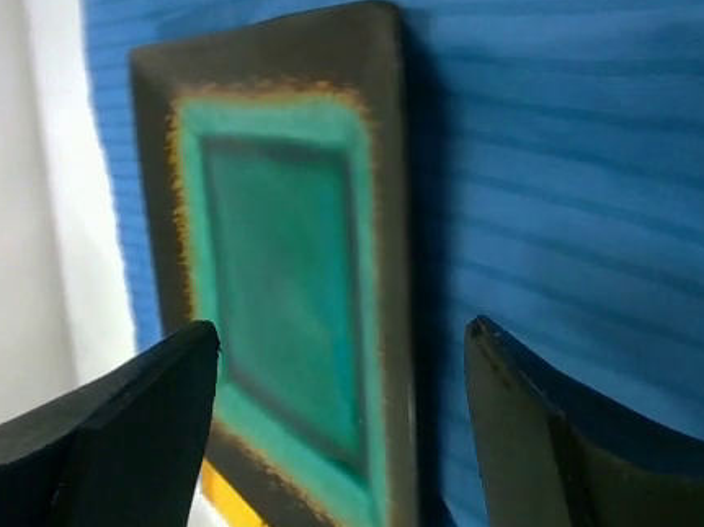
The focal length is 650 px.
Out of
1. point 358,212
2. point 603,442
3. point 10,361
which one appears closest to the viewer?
point 603,442

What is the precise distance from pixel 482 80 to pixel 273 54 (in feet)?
0.265

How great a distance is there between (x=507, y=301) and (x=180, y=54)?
0.180 metres

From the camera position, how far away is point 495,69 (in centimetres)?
15.3

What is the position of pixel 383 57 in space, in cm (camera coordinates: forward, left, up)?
(16.2, -0.8, 5.2)

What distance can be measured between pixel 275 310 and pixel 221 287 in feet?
0.176

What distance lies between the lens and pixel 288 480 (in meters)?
0.282

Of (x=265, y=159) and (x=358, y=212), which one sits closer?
(x=358, y=212)

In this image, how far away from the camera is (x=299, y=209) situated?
9.21 inches

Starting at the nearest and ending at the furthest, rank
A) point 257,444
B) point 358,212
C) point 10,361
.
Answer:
point 358,212 → point 257,444 → point 10,361

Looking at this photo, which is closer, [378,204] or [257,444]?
[378,204]

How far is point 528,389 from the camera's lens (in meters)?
0.096

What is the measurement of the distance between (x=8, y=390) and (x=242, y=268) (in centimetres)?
62.1

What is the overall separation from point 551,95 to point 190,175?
0.205m

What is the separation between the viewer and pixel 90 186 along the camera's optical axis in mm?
544

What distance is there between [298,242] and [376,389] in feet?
0.207

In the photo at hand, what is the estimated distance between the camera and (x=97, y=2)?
371mm

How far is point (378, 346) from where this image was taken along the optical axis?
20.5 cm

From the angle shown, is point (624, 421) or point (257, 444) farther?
point (257, 444)

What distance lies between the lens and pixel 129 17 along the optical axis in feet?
1.121

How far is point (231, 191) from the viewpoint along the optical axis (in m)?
0.279

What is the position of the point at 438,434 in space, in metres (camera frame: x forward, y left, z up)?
(0.204, -0.027, -0.054)

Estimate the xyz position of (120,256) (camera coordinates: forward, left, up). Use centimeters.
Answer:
(51.1, 18.3, 0.5)
